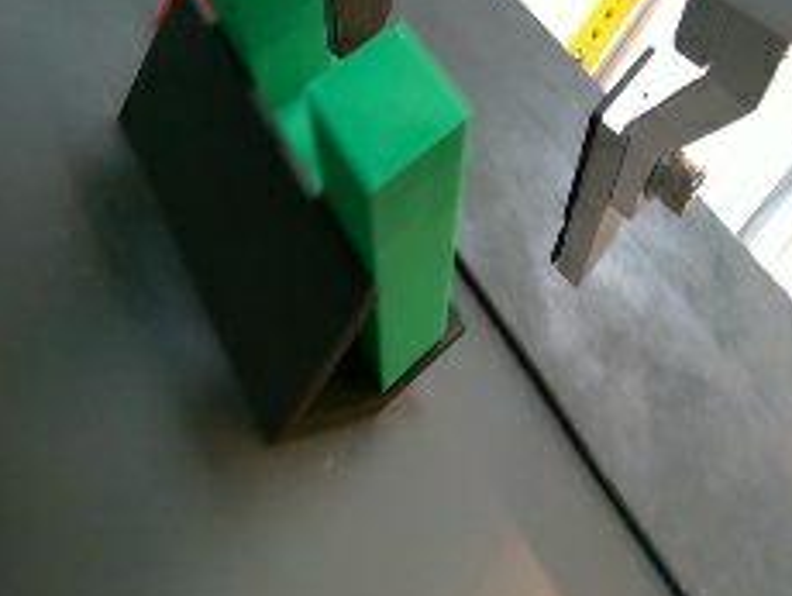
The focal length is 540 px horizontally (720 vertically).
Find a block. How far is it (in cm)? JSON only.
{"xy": [394, 125], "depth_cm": 13.0}
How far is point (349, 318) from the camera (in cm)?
14.8
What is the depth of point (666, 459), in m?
0.337
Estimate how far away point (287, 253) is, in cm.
16.0
